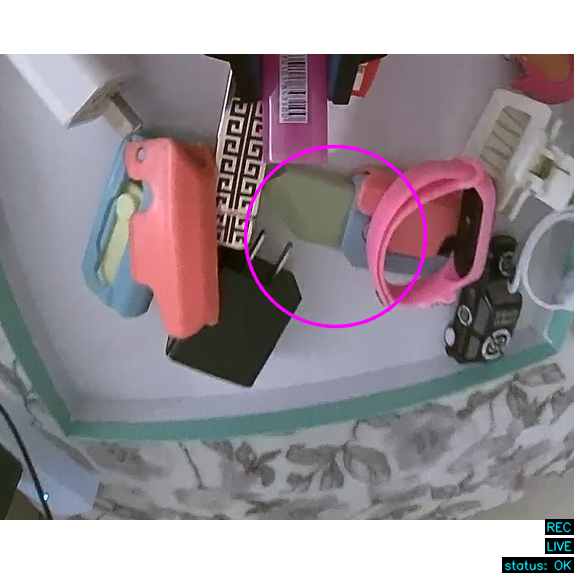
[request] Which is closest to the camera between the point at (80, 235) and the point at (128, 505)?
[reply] point at (80, 235)
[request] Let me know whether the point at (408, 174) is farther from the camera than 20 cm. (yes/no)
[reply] No
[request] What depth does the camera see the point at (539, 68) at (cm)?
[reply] 12.1
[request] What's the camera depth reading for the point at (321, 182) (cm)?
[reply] 15.2
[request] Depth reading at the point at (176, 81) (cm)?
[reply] 13.9
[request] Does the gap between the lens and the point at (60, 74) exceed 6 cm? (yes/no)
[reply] Yes
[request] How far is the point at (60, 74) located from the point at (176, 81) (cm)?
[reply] 5.2
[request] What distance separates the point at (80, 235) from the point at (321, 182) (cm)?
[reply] 11.0
